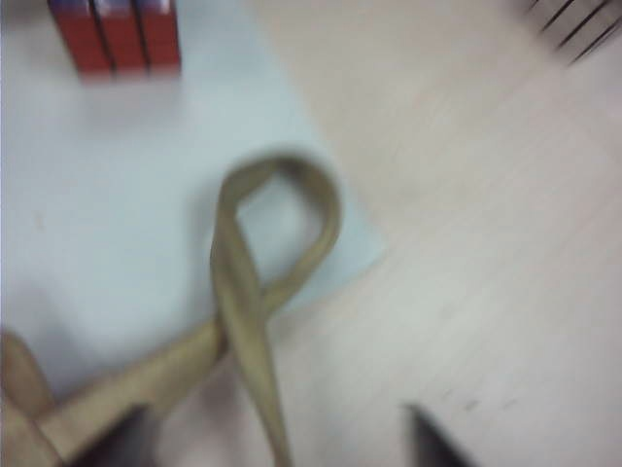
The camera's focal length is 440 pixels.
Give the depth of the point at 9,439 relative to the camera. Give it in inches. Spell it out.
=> Seven inches.
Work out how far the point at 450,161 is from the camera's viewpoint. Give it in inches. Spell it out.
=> Twelve inches.
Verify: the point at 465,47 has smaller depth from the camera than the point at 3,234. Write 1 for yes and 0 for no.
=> 0
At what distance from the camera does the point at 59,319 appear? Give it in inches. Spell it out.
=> Eight inches.
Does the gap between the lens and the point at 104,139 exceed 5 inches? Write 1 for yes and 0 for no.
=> 1
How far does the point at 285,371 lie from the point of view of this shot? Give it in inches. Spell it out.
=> Nine inches.
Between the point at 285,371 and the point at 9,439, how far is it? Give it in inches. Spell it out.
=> Five inches.
